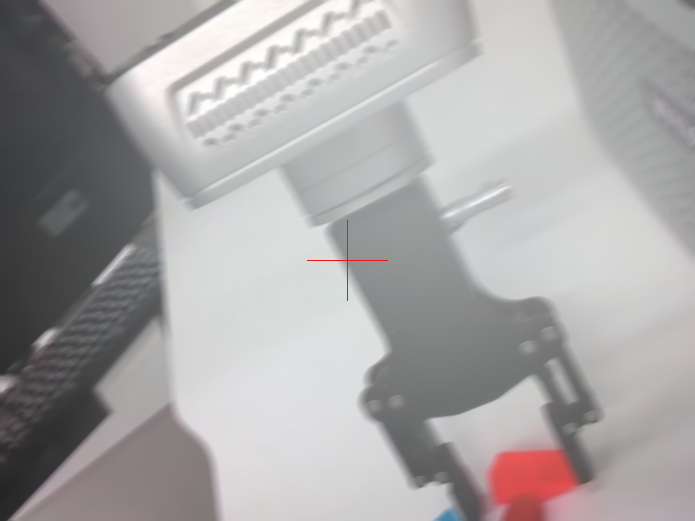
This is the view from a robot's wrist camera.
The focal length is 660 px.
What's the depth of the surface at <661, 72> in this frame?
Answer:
About 24.1 centimetres.
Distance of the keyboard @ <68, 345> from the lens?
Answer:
About 84.8 centimetres.
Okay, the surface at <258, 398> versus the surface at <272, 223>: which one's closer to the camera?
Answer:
The surface at <258, 398>.
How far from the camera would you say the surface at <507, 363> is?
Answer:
About 23.4 centimetres.
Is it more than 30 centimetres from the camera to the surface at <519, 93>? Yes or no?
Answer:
Yes.
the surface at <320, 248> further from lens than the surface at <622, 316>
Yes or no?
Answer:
Yes.
